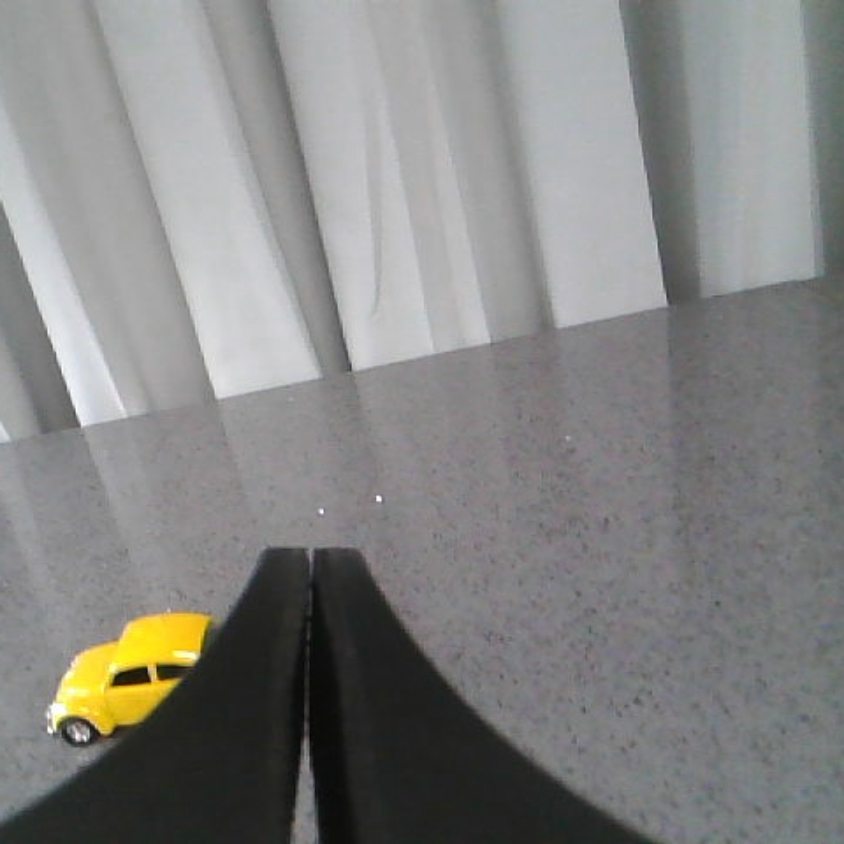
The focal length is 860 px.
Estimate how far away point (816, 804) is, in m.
0.291
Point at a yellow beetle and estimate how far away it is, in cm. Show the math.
Location: (116, 681)
Edge pixels: (47, 726), (211, 623)
Apparent size = √((211 - 47)² + (726 - 623)²) = 194 px
Physical size ≈ 9.0 cm
Distance = focal length × physical size / apparent size = 860 × 9.0 / 194 = 39.9 cm
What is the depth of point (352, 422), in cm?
67.6
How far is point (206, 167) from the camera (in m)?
0.721
